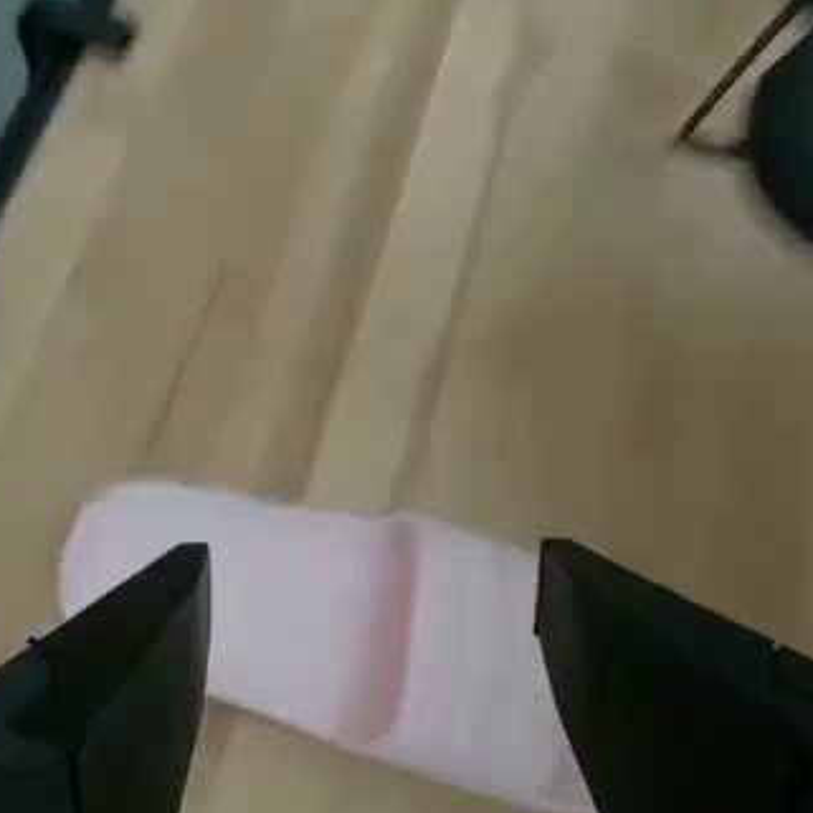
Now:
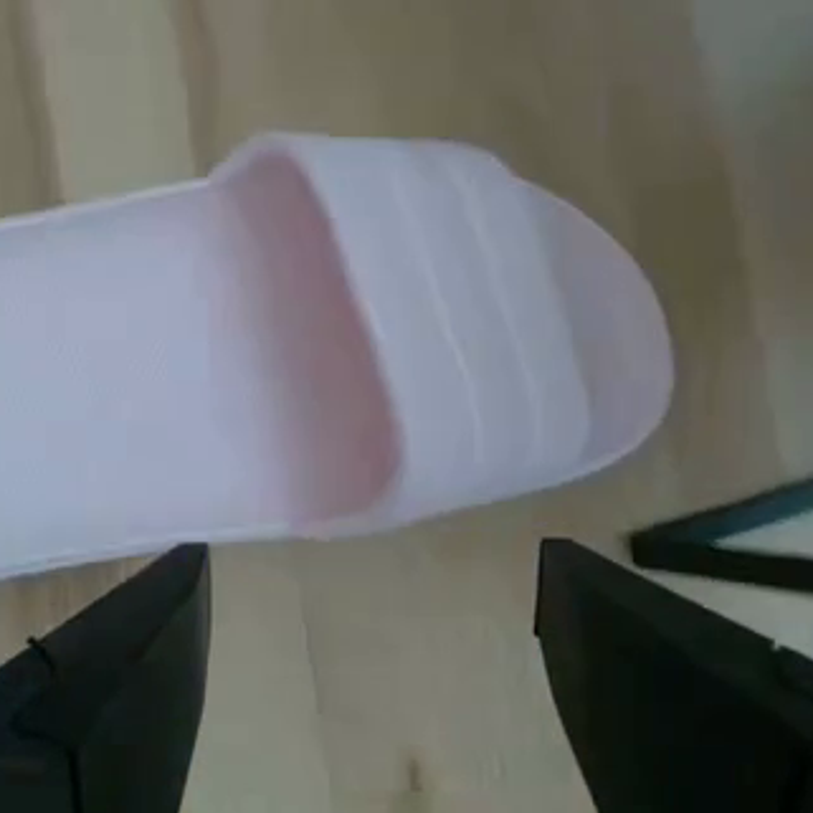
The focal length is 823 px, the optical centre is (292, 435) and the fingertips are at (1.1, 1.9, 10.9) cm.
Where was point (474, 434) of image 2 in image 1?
[457, 722]
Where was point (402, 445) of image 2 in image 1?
[402, 708]
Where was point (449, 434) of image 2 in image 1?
[441, 717]
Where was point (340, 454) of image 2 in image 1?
[377, 702]
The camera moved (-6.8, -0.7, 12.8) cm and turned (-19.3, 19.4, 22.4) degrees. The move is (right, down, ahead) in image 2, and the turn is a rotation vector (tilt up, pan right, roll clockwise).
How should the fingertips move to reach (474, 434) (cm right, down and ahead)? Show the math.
Match in image 1: (457, 722)
Lens distortion: small
Corrected for the turn = (457, 722) rotated by (19.3, -19.4, -22.4) degrees = (217, 410)
Disparity in x = 217 - 474 = -257 px
Pixels from centre = 217 - 292 = -75 px
Depth = (focal length * move right - pixels from centre * move ahead) / disparity = (823 * (-6.8) - (-75) * 12.8) / (-257) = (-5596.4 - (-960)) / (-257) = -4636.4 / (-257) = 18.0 cm
Right of the camera = (x - centre x) * depth / focal length = (474 - 292) * 18.0 / 823 = 4.0 cm
Down from the camera = (y - centre y) * depth / focal length = (434 - 435) * 18.0 / 823 = 0.0 cm
From the fingertips = (right, down, depth) - fingertips = (4.0, 0.0, 18.0) - (1.1, 1.9, 10.9) = (2.9, -1.9, 7.1) cm
Would the fingertips close on that exact spot? no
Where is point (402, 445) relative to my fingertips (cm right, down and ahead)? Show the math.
Match in image 1: (402, 708)
Lens distortion: small
Corrected for the turn = (402, 708) rotated by (19.3, -19.4, -22.4) degrees = (165, 420)
Disparity in x = 165 - 402 = -237 px
Pixels from centre = 165 - 292 = -127 px
Depth = (focal length * move right - pixels from centre * move ahead) / disparity = (823 * (-6.8) - (-127) * 12.8) / (-237) = (-5596.4 - (-1625.6)) / (-237) = -3970.8 / (-237) = 16.8 cm
Right of the camera = (x - centre x) * depth / focal length = (402 - 292) * 16.8 / 823 = 2.2 cm
Down from the camera = (y - centre y) * depth / focal length = (445 - 435) * 16.8 / 823 = 0.2 cm
From the fingertips = (right, down, depth) - fingertips = (2.2, 0.2, 16.8) - (1.1, 1.9, 10.9) = (1.1, -1.7, 5.9) cm
Would the fingertips close on that exact spot? no
